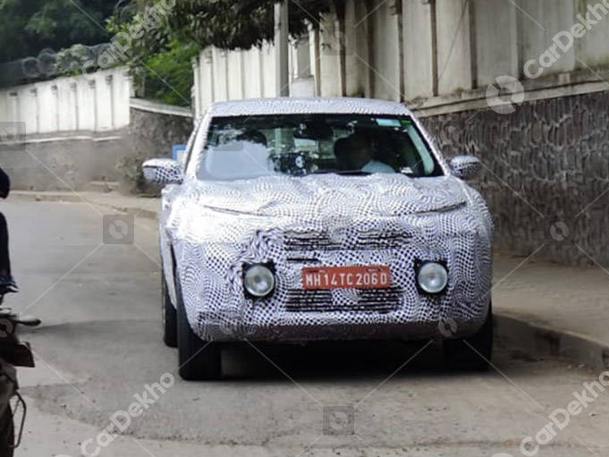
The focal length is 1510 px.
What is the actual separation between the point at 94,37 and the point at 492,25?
132 feet

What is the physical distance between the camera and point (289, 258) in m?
8.63

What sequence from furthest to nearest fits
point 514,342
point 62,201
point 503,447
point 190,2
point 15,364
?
point 62,201 → point 190,2 → point 514,342 → point 503,447 → point 15,364

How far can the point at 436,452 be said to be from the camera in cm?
705

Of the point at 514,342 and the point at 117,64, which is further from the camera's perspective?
the point at 117,64

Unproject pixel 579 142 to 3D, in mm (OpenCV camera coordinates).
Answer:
(2703, -845, 14845)

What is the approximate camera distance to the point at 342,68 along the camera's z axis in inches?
969

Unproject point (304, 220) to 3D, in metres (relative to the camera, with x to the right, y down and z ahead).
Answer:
(0.00, -0.05, 8.69)

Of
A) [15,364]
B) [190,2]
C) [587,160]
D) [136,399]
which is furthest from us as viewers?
[190,2]

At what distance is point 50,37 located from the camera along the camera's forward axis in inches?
2183

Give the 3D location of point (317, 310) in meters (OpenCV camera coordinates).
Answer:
(0.08, 0.47, 8.66)

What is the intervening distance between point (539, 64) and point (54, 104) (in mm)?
39688

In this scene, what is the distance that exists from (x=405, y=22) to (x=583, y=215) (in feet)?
22.3

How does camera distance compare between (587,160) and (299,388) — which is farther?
(587,160)

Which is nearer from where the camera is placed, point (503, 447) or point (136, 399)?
point (503, 447)

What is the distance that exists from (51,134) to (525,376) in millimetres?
46364

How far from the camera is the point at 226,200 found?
29.5 feet

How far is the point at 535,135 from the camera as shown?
52.3 ft

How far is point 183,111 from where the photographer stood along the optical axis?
41744 millimetres

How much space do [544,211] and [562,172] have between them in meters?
0.69

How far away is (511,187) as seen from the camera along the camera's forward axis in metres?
16.8

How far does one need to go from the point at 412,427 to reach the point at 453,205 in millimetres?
1894

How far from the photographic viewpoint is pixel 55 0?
5504cm
